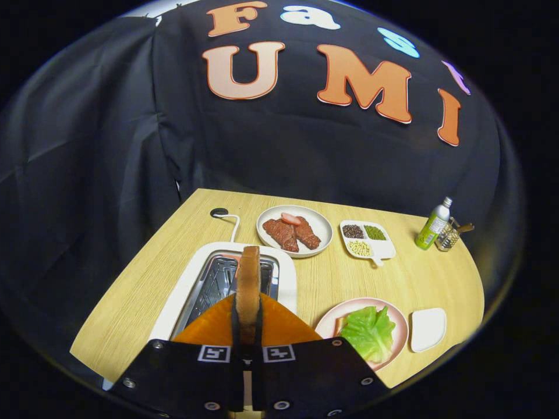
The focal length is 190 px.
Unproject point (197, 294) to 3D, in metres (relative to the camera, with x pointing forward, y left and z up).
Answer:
(0.157, 0.078, -0.096)

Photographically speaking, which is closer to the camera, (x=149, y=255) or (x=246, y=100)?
(x=149, y=255)

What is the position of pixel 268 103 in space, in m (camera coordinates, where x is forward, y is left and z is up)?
(0.584, 0.023, 0.435)

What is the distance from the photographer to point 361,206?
0.758 metres

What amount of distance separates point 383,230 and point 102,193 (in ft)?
3.284

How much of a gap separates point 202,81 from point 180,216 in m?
0.613

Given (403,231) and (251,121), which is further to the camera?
(251,121)

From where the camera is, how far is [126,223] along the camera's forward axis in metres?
0.621

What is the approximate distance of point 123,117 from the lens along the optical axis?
0.448 meters

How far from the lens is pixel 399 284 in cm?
36.6

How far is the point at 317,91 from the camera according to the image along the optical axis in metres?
0.524

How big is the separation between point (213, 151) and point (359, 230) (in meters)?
0.657

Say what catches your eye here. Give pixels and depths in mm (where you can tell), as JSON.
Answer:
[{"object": "bread slice", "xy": [248, 285]}, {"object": "lettuce plate", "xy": [330, 320], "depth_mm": 274}, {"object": "toaster", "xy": [225, 279], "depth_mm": 189}]

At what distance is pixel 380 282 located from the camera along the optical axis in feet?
1.226

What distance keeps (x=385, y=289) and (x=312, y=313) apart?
0.644ft

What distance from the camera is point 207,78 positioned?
532 millimetres

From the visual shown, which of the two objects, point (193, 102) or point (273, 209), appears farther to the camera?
point (193, 102)

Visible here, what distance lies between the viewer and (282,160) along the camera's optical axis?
0.712 m
